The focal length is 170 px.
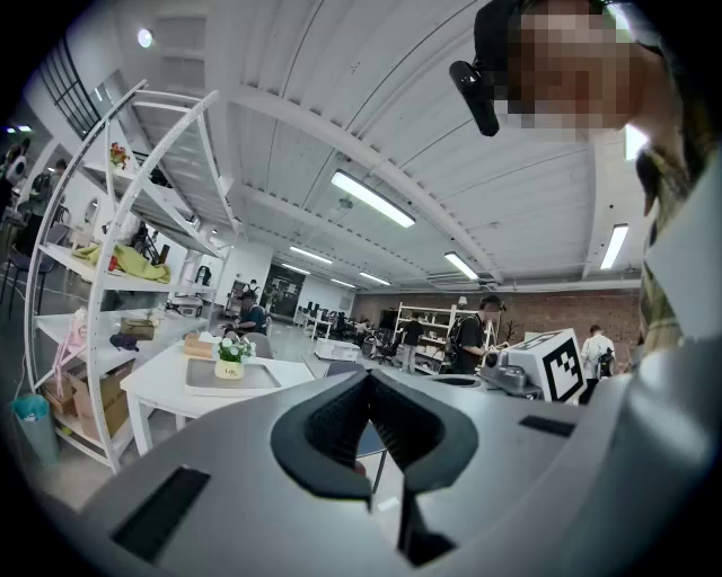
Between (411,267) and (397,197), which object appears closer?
(397,197)

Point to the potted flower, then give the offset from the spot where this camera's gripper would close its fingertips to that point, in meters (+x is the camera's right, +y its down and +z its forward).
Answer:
[232,357], offset (-0.549, 0.235, 0.459)

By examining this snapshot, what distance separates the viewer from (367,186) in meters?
1.78

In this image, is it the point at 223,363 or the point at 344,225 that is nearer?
the point at 223,363

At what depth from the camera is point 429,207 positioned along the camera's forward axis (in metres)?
2.08

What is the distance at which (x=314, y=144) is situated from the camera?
165.9cm

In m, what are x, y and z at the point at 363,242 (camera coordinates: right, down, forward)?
(-0.024, -1.035, 3.851)

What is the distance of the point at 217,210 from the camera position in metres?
1.41

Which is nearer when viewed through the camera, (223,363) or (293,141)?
(223,363)

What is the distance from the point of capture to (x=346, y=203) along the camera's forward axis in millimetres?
2090

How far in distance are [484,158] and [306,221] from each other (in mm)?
3067

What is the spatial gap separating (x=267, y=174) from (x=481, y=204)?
3.24 m

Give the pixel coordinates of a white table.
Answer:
[152, 396]

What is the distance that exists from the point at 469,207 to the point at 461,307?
2910 millimetres

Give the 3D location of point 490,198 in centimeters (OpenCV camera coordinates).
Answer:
(160.8, -114.4, 175.7)

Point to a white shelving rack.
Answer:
(106,271)

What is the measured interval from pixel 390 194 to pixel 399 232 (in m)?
1.04

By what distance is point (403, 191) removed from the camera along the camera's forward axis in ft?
6.23

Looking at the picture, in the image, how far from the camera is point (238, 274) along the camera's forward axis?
4.88 m

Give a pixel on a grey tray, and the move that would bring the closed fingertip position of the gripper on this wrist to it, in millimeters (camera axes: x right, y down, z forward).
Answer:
(269, 378), offset (-466, 381, 588)

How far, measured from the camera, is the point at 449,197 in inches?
78.94
